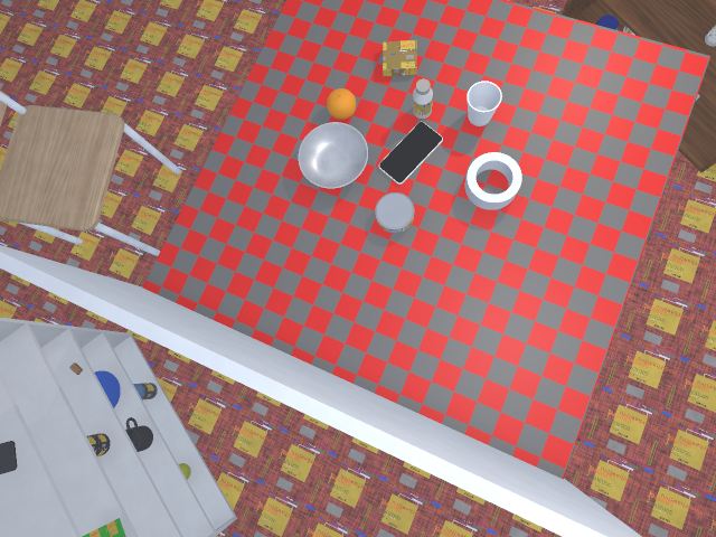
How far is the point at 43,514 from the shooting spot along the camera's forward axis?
117.6 cm

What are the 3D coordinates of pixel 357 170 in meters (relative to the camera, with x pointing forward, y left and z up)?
(1.101, 0.001, 0.222)

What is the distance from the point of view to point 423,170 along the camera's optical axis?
109.9cm

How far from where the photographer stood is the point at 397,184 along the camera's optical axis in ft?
3.601

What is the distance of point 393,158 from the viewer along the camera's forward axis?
3.626ft

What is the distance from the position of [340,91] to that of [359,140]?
0.118 m

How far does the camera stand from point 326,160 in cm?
112.9

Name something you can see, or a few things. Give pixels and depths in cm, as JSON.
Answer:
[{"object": "box", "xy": [399, 58], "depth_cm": 113.1}, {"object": "phone", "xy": [411, 152], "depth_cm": 110.3}, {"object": "can", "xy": [395, 212], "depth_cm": 105.1}, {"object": "bottle", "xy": [422, 100], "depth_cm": 105.1}]

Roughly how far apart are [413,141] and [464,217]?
212mm

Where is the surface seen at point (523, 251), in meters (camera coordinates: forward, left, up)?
(1.036, -0.352, 0.037)

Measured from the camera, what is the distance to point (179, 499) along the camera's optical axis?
169.3 centimetres

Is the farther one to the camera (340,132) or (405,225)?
(340,132)

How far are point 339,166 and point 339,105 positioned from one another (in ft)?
0.436

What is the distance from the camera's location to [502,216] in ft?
3.466

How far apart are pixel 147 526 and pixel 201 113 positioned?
65.83 inches

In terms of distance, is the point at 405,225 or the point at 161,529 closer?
the point at 405,225

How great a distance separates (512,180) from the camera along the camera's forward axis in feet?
3.348

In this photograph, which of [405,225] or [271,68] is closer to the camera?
[405,225]
